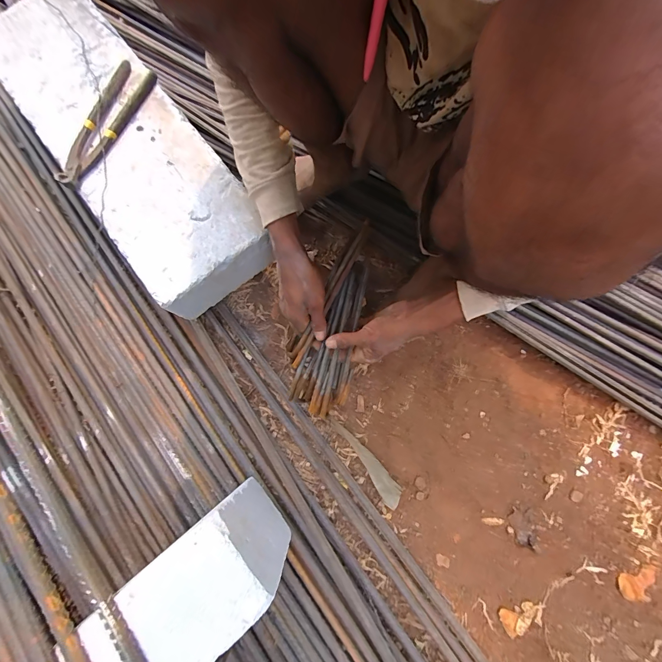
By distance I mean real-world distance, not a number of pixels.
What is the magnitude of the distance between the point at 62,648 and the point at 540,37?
0.499m

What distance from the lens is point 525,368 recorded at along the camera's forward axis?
1.916 feet

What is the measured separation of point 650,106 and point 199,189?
514 mm

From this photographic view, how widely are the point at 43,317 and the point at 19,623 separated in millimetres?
476

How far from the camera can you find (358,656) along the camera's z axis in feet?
1.538

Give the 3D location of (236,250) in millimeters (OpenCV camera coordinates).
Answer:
(-134, -115, 476)

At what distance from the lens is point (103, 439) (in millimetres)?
539

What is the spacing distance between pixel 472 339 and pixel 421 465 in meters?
0.236

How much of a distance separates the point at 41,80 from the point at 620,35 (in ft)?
2.532

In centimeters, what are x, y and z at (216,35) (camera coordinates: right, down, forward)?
(-7.2, -18.4, 20.8)

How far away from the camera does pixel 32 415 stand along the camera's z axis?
0.568 metres

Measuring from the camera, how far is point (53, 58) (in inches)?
21.54

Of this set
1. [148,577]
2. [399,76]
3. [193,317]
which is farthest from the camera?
[193,317]

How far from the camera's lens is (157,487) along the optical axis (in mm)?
518

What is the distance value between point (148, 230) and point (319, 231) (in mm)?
298

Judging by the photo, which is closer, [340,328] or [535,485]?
[340,328]

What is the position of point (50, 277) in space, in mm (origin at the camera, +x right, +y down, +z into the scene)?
(-488, -93, 581)

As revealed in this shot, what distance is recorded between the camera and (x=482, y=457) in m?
0.560

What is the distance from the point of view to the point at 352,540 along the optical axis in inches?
21.02

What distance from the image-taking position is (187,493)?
510 millimetres

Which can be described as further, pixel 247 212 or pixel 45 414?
pixel 45 414

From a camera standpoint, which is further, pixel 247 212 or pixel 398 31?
pixel 247 212

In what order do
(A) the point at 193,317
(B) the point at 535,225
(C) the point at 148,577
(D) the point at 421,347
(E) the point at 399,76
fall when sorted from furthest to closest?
1. (D) the point at 421,347
2. (A) the point at 193,317
3. (C) the point at 148,577
4. (E) the point at 399,76
5. (B) the point at 535,225
